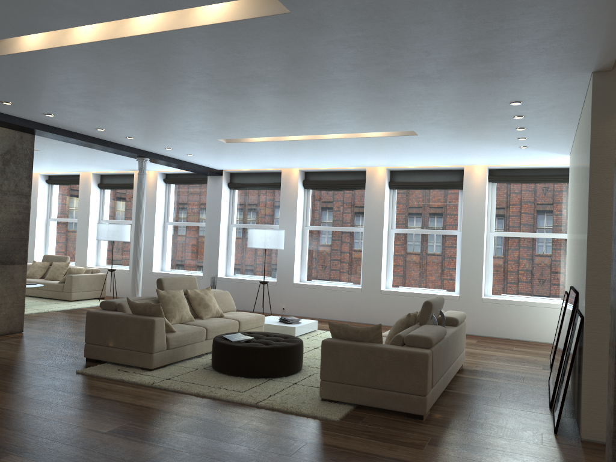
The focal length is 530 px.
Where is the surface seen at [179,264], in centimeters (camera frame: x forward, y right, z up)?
(1247, -300, -78)

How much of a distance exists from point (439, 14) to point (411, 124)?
3123 millimetres

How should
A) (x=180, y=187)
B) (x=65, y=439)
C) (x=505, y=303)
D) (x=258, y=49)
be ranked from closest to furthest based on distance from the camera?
(x=65, y=439), (x=258, y=49), (x=505, y=303), (x=180, y=187)

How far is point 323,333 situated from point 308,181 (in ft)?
11.7

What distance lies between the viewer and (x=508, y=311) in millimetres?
9225

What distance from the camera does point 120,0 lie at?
3.46 m

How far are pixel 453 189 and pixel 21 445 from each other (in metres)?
8.15

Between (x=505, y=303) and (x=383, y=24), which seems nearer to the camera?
(x=383, y=24)

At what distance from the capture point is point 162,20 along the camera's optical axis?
395 centimetres

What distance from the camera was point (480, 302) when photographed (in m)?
9.41

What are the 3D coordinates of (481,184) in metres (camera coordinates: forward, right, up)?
(9.49, 3.09, 0.82)

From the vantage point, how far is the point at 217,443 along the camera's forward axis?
12.8 feet

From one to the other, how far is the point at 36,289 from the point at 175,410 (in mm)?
8708

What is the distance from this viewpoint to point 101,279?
39.8ft

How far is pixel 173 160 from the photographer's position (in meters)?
10.1

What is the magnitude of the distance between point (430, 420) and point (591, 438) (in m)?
1.26

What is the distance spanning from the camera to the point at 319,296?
1066cm

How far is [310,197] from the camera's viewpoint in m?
11.2

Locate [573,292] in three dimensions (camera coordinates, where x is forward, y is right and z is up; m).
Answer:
(5.55, 2.76, -0.64)

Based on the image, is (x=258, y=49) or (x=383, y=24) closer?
(x=383, y=24)

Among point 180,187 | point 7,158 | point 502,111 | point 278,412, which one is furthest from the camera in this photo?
point 180,187

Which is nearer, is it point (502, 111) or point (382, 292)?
point (502, 111)

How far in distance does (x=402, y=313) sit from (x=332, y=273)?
1.70 metres
